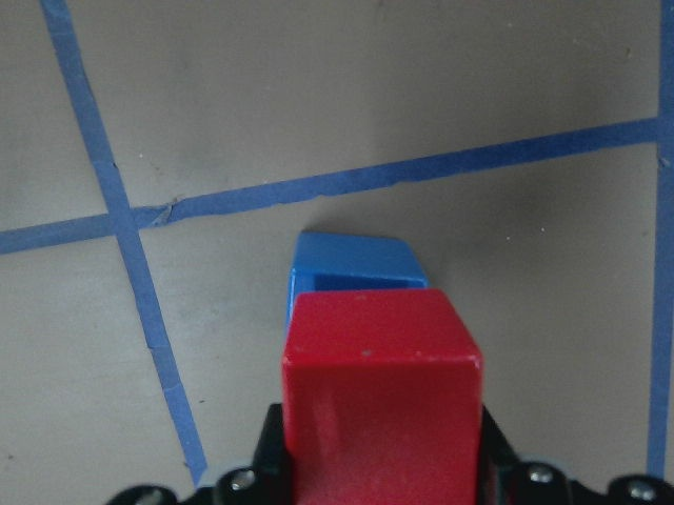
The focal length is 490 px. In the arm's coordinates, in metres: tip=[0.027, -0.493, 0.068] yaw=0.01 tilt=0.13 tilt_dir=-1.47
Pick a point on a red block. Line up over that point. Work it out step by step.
Red block: at (382, 365)
Where the gripper would land: (375, 428)
Offset right in the image ≈ 0.000 m
Offset up in the image ≈ 0.037 m
Image right, in the arm's axes = (cos(yaw), sin(yaw)) = (cos(0.01), sin(0.01)) = (1.000, 0.010)
Image up, in the arm's axes = (-sin(yaw), cos(yaw)) = (-0.010, 1.000)
Move = offset right × image right + offset up × image up = 0.000 × (1.000, 0.010) + 0.037 × (-0.010, 1.000) = (0.000, 0.037) m
New position = tip + move = (0.027, -0.493) + (0.000, 0.037) = (0.027, -0.456) m
Length of the move = √(0.000² + 0.037²) = 0.037 m
Lined up already (within 0.02 m)? 0.037 ≥ 0.02, so no
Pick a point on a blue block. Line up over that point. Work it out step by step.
Blue block: at (331, 262)
Where the gripper would land: (375, 428)
Offset right in the image ≈ -0.013 m
Offset up in the image ≈ 0.048 m
Image right, in the arm's axes = (cos(yaw), sin(yaw)) = (cos(0.01), sin(0.01)) = (1.000, 0.010)
Image up, in the arm's axes = (-sin(yaw), cos(yaw)) = (-0.010, 1.000)
Move = offset right × image right + offset up × image up = -0.013 × (1.000, 0.010) + 0.048 × (-0.010, 1.000) = (-0.013, 0.048) m
New position = tip + move = (0.027, -0.493) + (-0.013, 0.048) = (0.014, -0.445) m
Length of the move = √((-0.013)² + 0.048²) = 0.050 m
Lined up already (within 0.02 m)? 0.050 ≥ 0.02, so no
